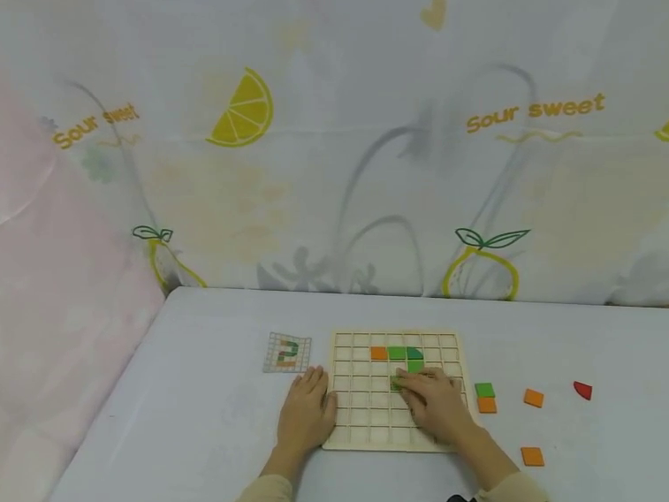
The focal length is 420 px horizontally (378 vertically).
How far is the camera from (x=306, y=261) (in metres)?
0.728

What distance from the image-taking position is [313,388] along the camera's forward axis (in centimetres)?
59.1

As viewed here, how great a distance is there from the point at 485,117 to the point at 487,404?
43.7 centimetres

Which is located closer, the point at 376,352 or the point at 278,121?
the point at 278,121

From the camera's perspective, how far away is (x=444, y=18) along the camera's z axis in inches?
17.91

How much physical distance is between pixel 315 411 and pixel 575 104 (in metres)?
0.541

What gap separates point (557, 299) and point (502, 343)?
0.154 m

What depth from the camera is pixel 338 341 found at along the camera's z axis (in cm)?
69.6

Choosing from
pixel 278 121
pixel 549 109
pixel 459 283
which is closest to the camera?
pixel 549 109

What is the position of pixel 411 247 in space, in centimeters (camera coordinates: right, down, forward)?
(12.9, -0.6, 68.9)

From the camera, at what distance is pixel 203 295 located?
0.798 m

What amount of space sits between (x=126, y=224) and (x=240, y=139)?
0.285 meters

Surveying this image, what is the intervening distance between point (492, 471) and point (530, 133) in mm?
462

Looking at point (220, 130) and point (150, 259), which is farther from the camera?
point (150, 259)

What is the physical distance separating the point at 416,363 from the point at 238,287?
1.208 ft

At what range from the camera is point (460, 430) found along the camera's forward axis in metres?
0.498

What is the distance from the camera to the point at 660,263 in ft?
2.068

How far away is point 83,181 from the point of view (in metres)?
0.650

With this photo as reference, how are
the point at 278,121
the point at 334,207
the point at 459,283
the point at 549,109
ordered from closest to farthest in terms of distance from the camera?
1. the point at 549,109
2. the point at 278,121
3. the point at 334,207
4. the point at 459,283

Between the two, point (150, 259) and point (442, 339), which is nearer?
point (442, 339)

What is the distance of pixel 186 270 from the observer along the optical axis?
0.788m

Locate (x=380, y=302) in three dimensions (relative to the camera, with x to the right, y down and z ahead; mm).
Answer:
(86, 107, 763)

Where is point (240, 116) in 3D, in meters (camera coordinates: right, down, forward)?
(-0.121, -0.194, 0.567)
